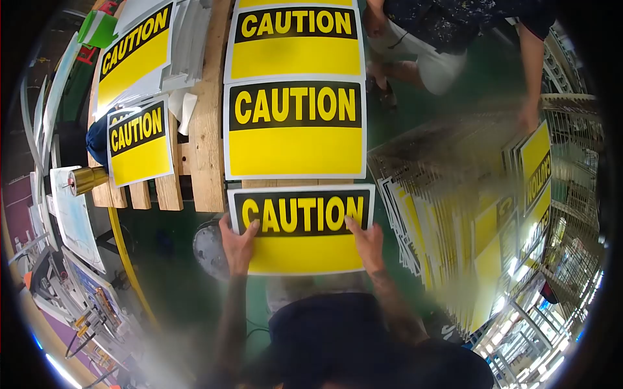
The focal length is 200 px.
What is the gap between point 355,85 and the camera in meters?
0.421

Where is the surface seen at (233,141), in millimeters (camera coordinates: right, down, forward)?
(-178, -135, 456)

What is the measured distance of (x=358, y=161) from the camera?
1.530ft

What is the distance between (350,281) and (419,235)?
1.418 feet

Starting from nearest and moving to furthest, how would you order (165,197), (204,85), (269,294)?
(204,85) → (165,197) → (269,294)

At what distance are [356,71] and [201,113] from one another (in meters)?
0.422

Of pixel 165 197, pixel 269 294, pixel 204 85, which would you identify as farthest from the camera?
pixel 269 294

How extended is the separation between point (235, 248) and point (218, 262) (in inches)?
14.98

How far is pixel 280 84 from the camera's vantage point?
0.420 meters

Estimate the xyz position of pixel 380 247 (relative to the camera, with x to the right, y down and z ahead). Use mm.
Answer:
(183, 125, 453)

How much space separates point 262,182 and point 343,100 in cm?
29.3

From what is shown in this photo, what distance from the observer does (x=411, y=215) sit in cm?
76.9

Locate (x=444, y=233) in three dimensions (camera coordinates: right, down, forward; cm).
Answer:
(46.4, 12.4, 54.2)

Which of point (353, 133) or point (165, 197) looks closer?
point (353, 133)

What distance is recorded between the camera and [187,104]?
0.451m

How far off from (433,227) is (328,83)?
58.9 cm

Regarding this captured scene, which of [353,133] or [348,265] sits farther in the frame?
[348,265]

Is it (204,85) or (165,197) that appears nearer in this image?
(204,85)

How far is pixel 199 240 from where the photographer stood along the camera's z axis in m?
0.726

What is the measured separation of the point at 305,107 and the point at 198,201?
1.324ft

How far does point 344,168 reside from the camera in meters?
0.474

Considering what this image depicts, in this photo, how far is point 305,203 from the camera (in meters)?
0.463

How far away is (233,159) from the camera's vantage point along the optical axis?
468 mm
